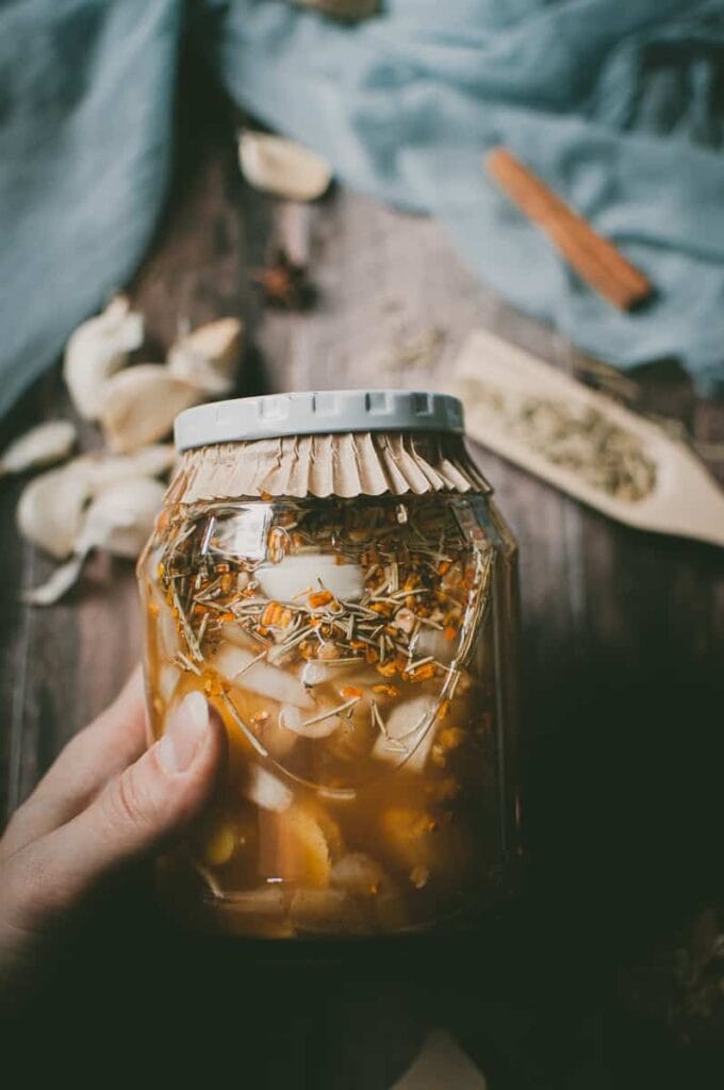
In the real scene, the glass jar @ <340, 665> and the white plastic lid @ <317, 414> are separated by 59 millimetres, point to point.
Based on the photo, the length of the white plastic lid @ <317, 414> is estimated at 68 millimetres.
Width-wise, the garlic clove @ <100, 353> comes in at 19 millimetres.
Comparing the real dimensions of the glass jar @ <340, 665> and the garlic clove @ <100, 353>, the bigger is the glass jar.
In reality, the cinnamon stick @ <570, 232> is 12 millimetres wide.
